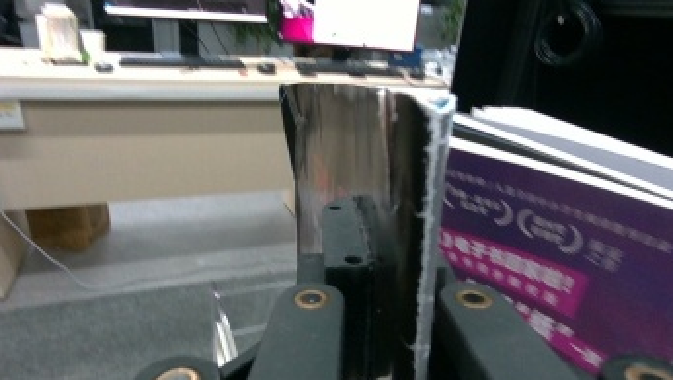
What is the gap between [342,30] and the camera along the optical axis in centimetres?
184.4

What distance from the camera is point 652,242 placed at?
163 millimetres

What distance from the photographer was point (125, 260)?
65.95 inches

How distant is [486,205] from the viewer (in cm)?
21.6

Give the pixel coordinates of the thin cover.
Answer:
[406,260]

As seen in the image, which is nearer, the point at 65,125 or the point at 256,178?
the point at 65,125

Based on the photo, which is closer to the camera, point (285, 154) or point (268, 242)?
point (285, 154)

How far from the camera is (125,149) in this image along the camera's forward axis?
1.351 m

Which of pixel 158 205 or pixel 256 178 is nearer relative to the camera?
pixel 256 178

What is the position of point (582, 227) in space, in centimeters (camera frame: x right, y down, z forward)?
(10.6, 1.6, 18.3)

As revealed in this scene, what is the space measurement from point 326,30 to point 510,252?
1.776 m

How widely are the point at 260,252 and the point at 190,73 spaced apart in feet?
2.598

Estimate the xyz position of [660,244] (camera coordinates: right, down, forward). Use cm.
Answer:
(12.3, 2.1, 16.1)

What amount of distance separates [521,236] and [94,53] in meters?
1.662

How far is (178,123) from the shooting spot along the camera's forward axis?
4.530ft

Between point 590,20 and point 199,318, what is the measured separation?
1453mm

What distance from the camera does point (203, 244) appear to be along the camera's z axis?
72.37 inches

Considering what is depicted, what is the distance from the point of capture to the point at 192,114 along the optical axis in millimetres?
1383
